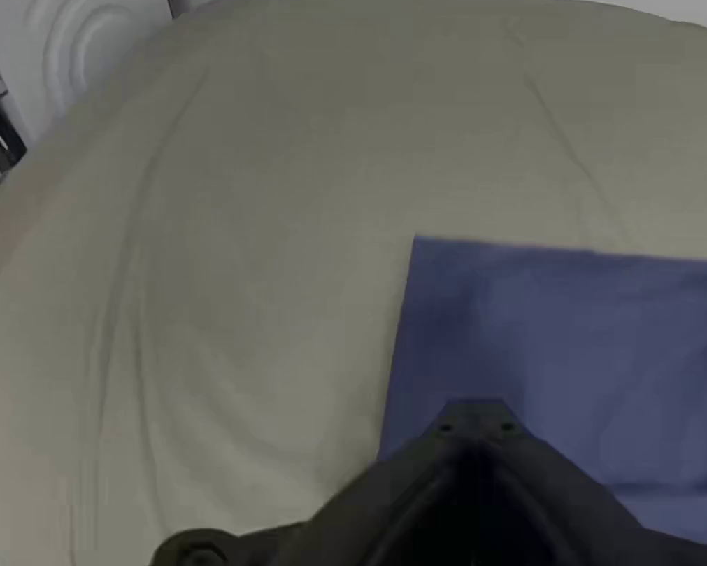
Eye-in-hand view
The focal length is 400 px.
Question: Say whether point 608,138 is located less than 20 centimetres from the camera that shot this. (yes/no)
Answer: no

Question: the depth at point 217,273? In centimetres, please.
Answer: 29.3 centimetres

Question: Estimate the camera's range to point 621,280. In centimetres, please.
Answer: 22.2 centimetres

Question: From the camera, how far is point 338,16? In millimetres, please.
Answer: 613 millimetres

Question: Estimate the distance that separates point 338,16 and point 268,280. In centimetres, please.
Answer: 57.4 centimetres

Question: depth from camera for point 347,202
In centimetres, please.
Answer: 31.0 centimetres

